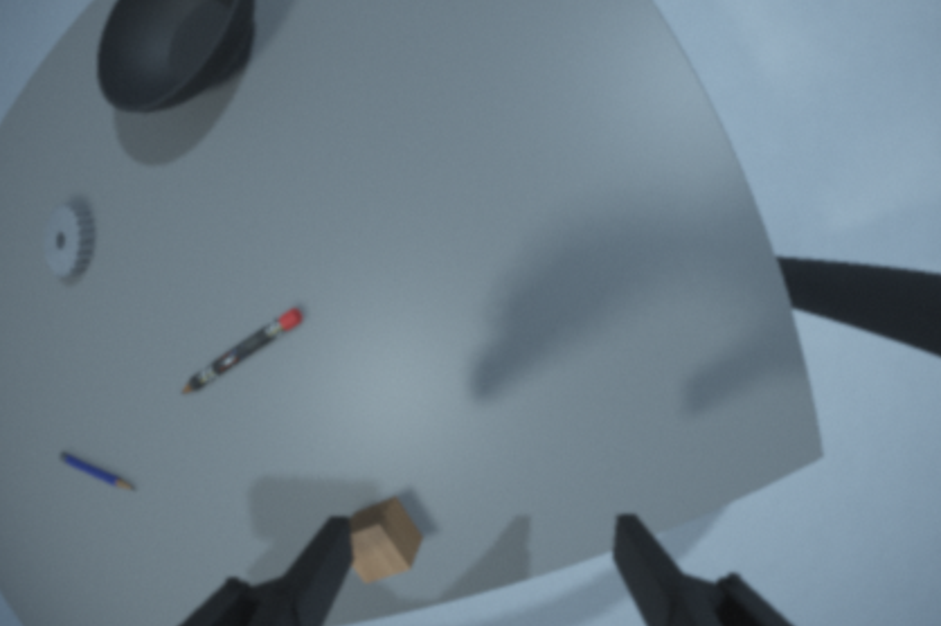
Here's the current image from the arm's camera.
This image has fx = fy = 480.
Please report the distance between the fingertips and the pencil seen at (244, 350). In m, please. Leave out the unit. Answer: 0.181
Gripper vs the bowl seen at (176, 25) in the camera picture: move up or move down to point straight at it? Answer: up
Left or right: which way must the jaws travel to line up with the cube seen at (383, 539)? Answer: left
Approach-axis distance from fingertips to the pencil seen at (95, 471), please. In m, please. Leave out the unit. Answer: 0.134
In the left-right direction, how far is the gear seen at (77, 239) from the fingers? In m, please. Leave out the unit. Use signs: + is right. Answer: -0.284
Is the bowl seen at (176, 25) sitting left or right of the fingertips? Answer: left
